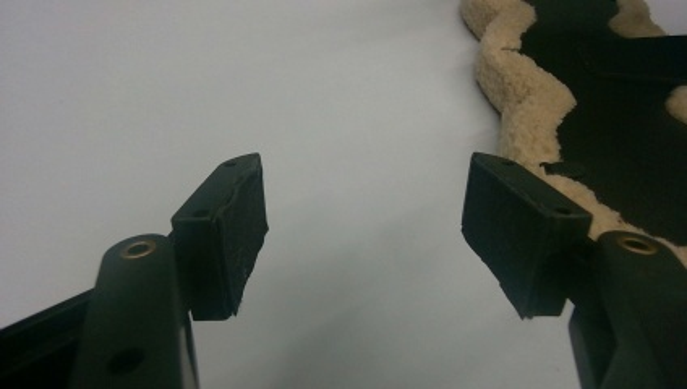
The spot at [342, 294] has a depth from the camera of 149 millimetres.
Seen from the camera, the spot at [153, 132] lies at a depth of 198 millimetres.
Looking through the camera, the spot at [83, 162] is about 182 millimetres away.
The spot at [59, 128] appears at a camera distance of 195 millimetres.
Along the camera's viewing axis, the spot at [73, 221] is 162 millimetres out.
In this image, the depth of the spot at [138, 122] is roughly 201 millimetres.
